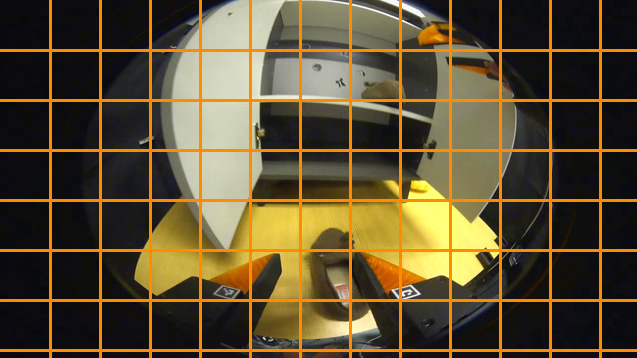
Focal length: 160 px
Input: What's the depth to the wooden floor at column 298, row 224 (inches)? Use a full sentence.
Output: The wooden floor at column 298, row 224 is at a depth of 15.0 in.
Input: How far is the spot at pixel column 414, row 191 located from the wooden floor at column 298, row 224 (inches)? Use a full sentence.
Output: The direct distance between the spot at pixel column 414, row 191 and the wooden floor at column 298, row 224 works out to 18.6 in.
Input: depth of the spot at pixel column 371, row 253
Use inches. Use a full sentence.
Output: The picture puts the spot at pixel column 371, row 253 at a depth of 12.1 in.
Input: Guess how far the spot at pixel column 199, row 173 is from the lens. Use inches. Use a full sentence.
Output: The range from the camera to the spot at pixel column 199, row 173 is 5.0 in.
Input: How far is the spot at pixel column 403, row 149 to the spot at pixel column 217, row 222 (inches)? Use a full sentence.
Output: The spot at pixel column 403, row 149 and the spot at pixel column 217, row 222 sit about 22.3 in from each other.
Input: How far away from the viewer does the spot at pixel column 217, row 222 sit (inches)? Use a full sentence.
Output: The spot at pixel column 217, row 222 is at a depth of 6.4 in.
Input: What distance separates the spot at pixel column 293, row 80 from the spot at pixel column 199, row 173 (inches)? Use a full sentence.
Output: A straight line from the spot at pixel column 293, row 80 to the spot at pixel column 199, row 173 would be 21.3 in long.
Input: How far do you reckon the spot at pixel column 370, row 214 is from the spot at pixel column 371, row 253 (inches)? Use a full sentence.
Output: The straight-line distance between the spot at pixel column 370, row 214 and the spot at pixel column 371, row 253 is 5.7 in.
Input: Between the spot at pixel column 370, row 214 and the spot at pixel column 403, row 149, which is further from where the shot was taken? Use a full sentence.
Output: As for the spot at pixel column 403, row 149 and the spot at pixel column 370, row 214, the farther away is the spot at pixel column 403, row 149.
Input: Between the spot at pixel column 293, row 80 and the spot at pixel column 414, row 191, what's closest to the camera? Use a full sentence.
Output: Weighing the spot at pixel column 293, row 80 against the spot at pixel column 414, row 191 for camera distance, the nearer is the spot at pixel column 293, row 80.
